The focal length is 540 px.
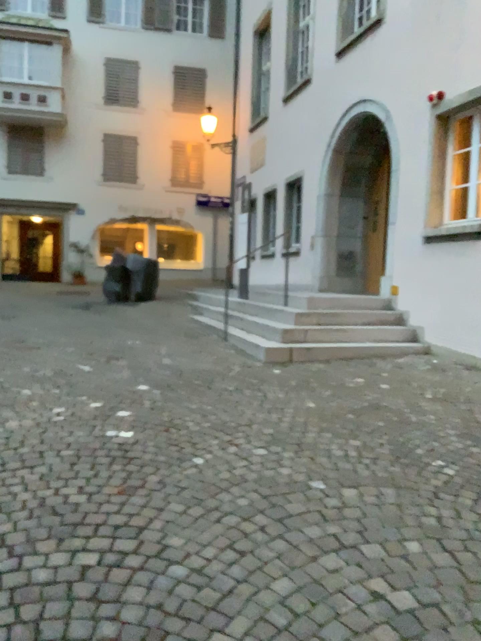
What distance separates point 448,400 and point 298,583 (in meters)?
2.81

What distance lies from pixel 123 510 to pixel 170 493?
28 cm

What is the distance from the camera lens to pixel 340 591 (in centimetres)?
208

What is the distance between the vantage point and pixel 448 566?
7.38 feet

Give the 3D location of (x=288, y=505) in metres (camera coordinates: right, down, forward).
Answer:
(0.24, 0.97, 2.71)

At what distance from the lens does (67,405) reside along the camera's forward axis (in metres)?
4.15

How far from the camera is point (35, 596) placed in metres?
2.00

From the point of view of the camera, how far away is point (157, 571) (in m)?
2.18

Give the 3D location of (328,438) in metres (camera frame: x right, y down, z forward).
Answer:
(0.60, 0.84, 3.63)

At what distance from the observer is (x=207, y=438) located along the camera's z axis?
359 cm

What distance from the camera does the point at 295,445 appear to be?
349 cm

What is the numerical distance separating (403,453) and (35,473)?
7.25 ft

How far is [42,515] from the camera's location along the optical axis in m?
2.56

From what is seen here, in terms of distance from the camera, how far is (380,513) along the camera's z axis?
2652 millimetres

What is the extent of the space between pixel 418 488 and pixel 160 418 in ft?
6.10

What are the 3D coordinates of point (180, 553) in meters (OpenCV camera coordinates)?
(-0.25, 1.02, 2.30)
